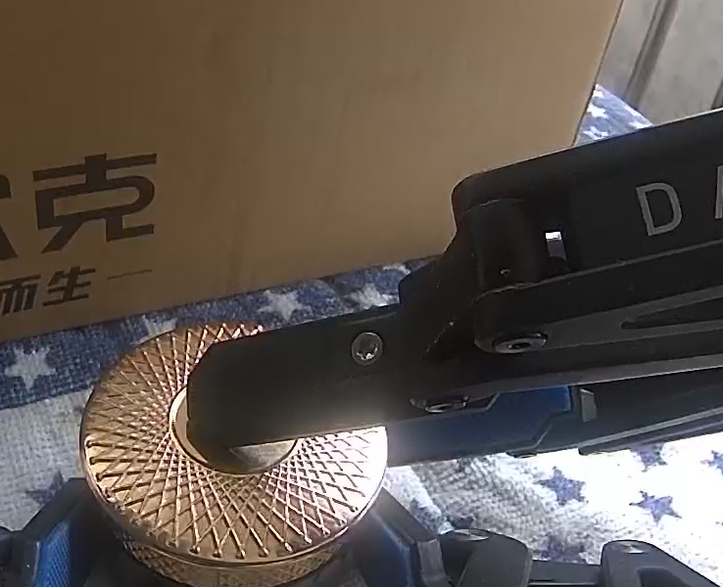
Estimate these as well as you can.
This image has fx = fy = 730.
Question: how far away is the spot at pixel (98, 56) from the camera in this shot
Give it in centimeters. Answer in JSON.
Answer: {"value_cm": 13.5}

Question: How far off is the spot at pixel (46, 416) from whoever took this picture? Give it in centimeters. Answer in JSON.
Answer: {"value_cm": 15.7}

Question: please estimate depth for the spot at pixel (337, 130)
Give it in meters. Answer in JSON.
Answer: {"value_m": 0.181}

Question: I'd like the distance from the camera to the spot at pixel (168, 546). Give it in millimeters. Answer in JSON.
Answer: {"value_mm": 103}

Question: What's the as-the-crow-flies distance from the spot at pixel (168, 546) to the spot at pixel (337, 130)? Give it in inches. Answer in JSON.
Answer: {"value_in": 4.4}

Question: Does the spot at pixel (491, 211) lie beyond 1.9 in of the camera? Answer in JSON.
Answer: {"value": true}

